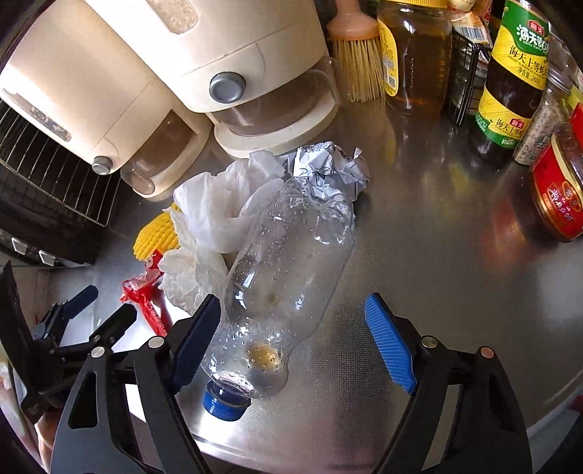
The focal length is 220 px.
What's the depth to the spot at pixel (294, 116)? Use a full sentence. Measured from the camera, the spot at pixel (294, 116) is 19.4 cm away.
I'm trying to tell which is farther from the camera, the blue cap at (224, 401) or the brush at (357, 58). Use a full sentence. Checking the blue cap at (224, 401) against the brush at (357, 58), the farther from the camera turns out to be the brush.
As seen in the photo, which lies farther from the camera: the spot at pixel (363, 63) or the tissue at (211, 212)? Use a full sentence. Between the spot at pixel (363, 63) and the tissue at (211, 212), the object deeper in the scene is the spot at pixel (363, 63).
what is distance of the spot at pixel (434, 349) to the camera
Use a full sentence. The camera is separated from the spot at pixel (434, 349) by 6.4 cm.
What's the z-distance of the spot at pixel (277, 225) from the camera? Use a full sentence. By my estimate, the spot at pixel (277, 225) is 11.7 cm from the camera.
